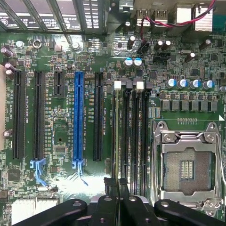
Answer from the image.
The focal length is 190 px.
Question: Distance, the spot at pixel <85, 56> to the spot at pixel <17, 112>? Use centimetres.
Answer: About 9.3 cm

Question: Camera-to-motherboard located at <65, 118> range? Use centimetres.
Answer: About 19.7 cm

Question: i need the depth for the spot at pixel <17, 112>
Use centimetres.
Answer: About 19.1 cm

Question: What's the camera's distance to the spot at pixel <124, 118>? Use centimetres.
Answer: About 20.0 cm

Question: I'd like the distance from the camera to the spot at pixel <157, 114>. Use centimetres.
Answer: About 20.3 cm

